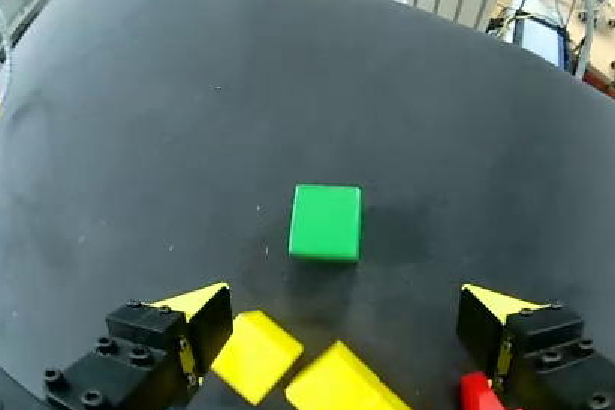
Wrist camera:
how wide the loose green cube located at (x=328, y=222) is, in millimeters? About 32 millimeters, judging by the image.
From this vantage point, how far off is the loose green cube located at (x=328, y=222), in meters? It's about 0.137 meters away.
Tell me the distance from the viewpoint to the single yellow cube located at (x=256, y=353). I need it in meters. Its depth is about 0.117 meters.
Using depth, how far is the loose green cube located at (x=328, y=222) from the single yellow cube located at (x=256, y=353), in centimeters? Straight line: 6.8 centimeters.
